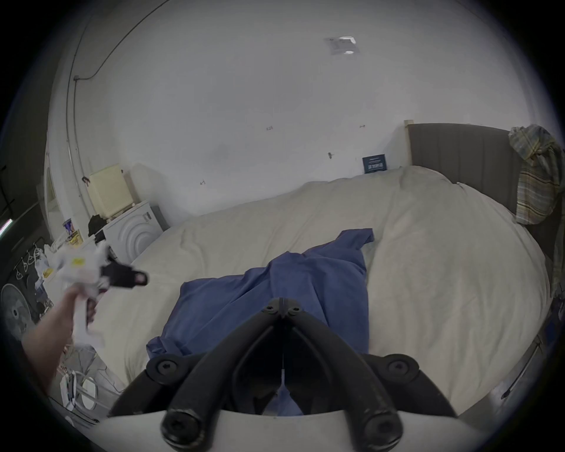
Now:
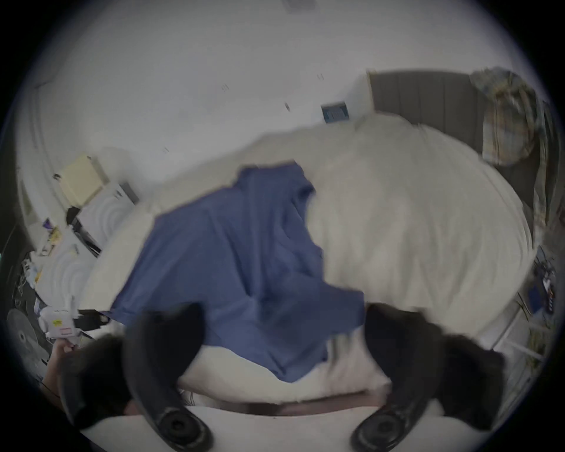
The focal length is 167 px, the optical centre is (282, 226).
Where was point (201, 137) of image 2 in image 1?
[240, 176]
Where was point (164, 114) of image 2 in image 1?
[204, 146]
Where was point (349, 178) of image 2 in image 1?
[411, 249]
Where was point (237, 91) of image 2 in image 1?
[282, 135]
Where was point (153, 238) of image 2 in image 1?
[189, 283]
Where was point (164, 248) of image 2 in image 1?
[207, 302]
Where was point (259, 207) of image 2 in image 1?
[328, 277]
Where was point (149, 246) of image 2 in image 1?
[184, 292]
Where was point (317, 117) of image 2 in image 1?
[358, 168]
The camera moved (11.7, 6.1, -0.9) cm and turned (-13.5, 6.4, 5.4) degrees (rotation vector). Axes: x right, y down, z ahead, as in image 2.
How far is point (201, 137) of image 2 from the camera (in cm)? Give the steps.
Same point in image 1: (240, 176)
Lens distortion: too large to triangulate
Depth ≈ 101.0 cm
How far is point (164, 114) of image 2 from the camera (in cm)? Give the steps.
Same point in image 1: (204, 146)
Lens distortion: too large to triangulate
Depth ≈ 84.1 cm
